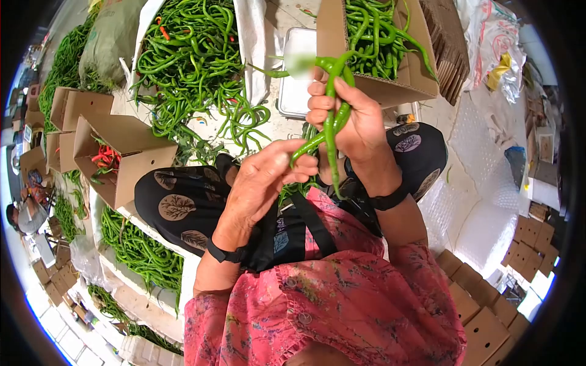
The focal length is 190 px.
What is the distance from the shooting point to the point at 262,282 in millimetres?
256

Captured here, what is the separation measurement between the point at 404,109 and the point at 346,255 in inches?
26.84

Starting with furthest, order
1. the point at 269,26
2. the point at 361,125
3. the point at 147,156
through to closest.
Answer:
the point at 269,26
the point at 147,156
the point at 361,125

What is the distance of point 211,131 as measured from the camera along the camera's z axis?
66.8 centimetres

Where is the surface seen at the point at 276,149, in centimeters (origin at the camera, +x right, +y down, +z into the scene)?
(-1.3, -3.0, 24.6)

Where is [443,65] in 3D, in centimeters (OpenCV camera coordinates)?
(52.8, -36.2, 38.2)

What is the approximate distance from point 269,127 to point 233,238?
19.25 inches

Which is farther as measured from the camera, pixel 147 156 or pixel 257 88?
pixel 257 88

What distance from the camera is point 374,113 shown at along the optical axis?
197mm

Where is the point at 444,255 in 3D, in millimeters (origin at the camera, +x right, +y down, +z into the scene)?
(1005, 525, 785)

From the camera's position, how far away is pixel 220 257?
0.871 feet

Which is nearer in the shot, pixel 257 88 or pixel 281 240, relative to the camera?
pixel 281 240

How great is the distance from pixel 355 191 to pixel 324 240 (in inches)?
4.33

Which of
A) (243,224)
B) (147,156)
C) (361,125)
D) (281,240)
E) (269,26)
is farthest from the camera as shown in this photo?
(269,26)

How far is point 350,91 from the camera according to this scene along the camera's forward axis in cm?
18.5

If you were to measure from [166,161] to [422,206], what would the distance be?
1054 mm

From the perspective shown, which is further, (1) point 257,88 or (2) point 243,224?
(1) point 257,88

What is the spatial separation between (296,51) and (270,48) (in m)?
0.12

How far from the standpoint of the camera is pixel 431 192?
1.902 feet

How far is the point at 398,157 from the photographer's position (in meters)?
0.29

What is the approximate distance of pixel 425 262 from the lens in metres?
0.21

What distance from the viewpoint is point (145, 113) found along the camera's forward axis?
63.6 cm

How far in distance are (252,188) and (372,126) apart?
167 millimetres
